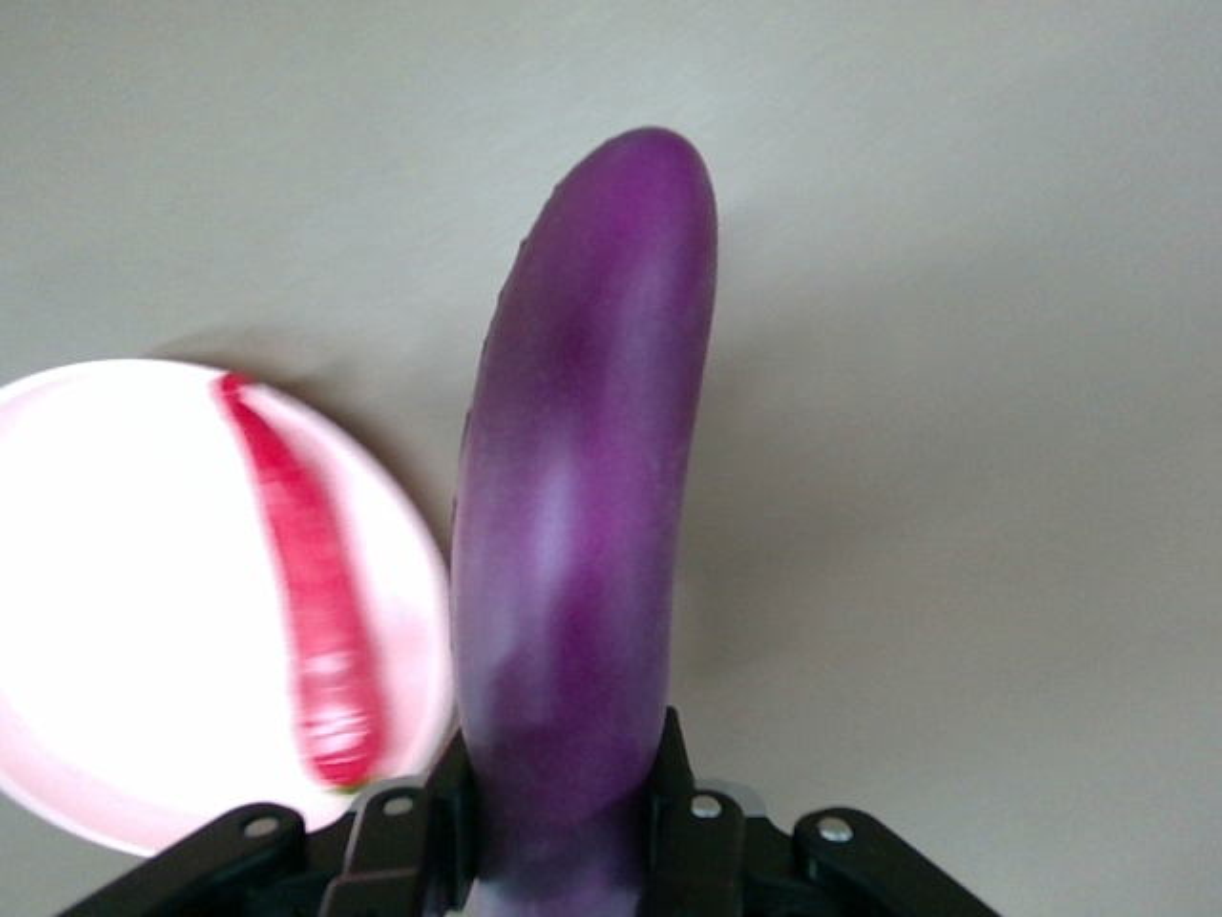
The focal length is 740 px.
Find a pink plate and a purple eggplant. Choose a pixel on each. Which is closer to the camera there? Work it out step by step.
Pink plate: pixel (146, 721), depth ≈ 29.6 cm
Purple eggplant: pixel (592, 363), depth ≈ 10.0 cm
Depths: 10.0 < 29.6
Closer: purple eggplant
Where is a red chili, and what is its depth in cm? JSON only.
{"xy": [337, 692], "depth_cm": 27.6}
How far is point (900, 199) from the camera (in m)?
0.245
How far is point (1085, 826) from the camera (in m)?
0.309
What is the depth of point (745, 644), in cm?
29.0
